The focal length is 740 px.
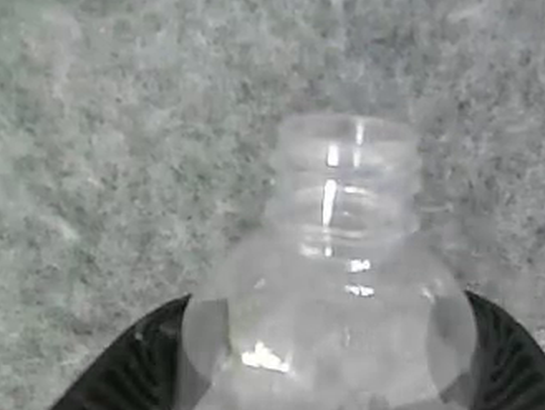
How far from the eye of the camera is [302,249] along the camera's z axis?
0.12 meters

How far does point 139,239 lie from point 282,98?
0.04m

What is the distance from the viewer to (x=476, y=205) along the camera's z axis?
0.13 meters

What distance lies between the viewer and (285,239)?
0.404ft

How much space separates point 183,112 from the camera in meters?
0.13

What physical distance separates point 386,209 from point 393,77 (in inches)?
0.93

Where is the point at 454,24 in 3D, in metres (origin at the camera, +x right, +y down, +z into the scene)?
(0.031, -0.031, 0.124)

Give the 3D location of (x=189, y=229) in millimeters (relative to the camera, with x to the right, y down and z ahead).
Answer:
(-14, 4, 134)

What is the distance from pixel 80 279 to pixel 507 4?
0.09 m

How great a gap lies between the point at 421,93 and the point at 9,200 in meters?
0.07

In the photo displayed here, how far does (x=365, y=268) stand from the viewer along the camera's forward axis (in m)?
0.12

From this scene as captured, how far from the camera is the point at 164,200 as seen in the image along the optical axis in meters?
0.13

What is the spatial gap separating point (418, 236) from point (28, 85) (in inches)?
2.78

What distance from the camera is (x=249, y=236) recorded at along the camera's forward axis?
13.1 cm

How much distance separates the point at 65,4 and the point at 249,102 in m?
0.03

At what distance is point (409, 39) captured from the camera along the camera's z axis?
0.408ft

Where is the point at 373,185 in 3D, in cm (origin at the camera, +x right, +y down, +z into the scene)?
(1.6, -0.3, 12.1)

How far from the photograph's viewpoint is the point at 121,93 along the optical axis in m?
0.13
